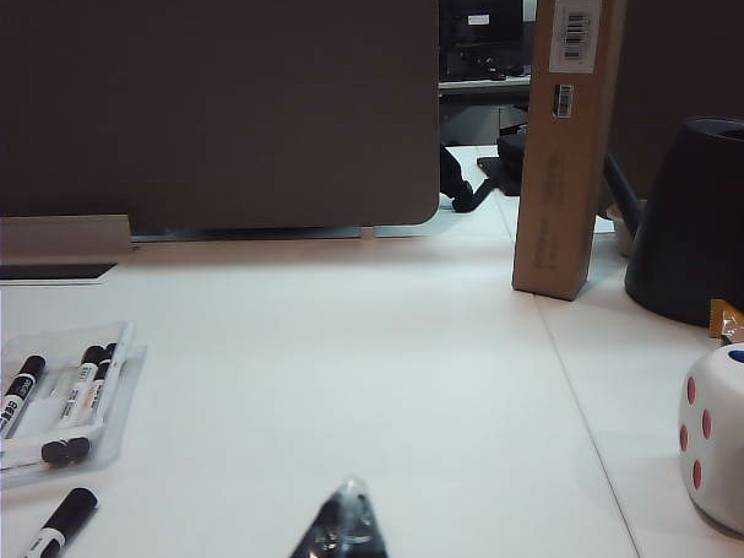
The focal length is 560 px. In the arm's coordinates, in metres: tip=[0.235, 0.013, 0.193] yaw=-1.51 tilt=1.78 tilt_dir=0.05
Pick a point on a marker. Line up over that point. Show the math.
Marker: pixel (80, 502)
Spot straight below the gripper: below the image
Error right in the image ≈ -0.190 m
Error up in the image ≈ 0.187 m
Image right, in the arm's axes = (cos(yaw), sin(yaw)) = (cos(-1.51), sin(-1.51)) = (0.061, -0.998)
Image up, in the arm's axes = (-sin(yaw), cos(yaw)) = (0.998, 0.061)
Move = error right * image right + error up * image up = -0.190 * (0.061, -0.998) + 0.187 * (0.998, 0.061) = (0.175, 0.201) m
Goal = tip + move = (0.235, 0.013) + (0.175, 0.201) = (0.410, 0.214) m
Distance to move = sqrt(0.175^2 + 0.201^2) = 0.267 m
Already lined up (within 0.02 m)? 0.267 >= 0.02, so no
